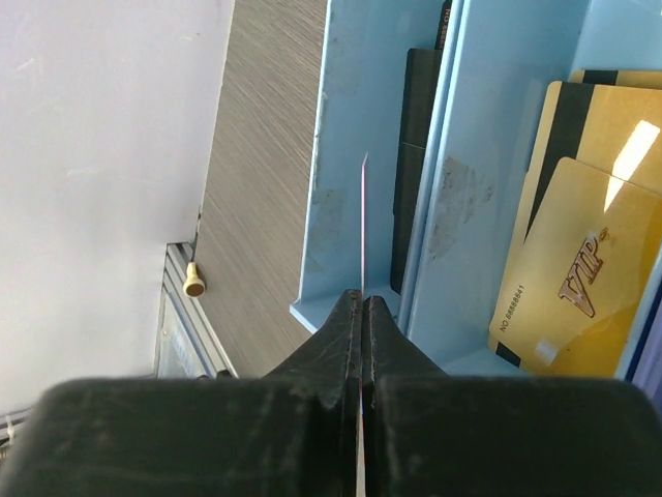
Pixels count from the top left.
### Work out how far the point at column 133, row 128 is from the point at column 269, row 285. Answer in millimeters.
239 mm

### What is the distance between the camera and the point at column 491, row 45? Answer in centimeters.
14.1 cm

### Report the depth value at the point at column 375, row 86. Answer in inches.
8.1 in

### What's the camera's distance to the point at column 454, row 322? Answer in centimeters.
18.1 cm

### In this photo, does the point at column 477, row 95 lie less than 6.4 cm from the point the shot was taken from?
no

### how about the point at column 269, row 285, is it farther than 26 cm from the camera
yes

